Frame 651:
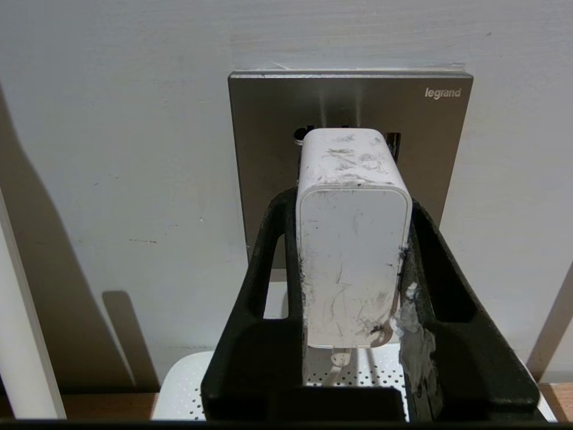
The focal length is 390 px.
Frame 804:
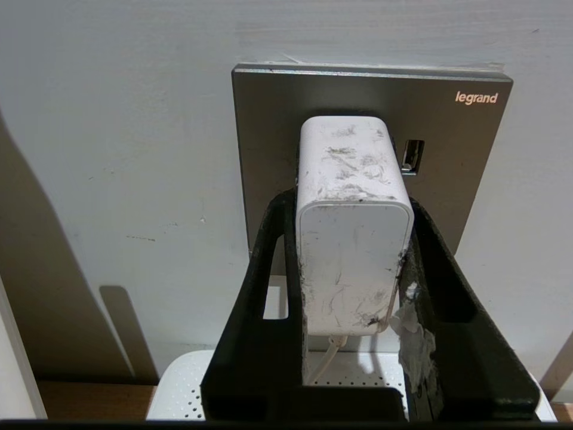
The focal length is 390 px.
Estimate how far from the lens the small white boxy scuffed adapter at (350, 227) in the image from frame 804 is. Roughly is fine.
~10 cm
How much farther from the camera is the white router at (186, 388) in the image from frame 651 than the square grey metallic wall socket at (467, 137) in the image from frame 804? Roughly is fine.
9 cm
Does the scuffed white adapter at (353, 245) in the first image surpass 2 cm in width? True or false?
True
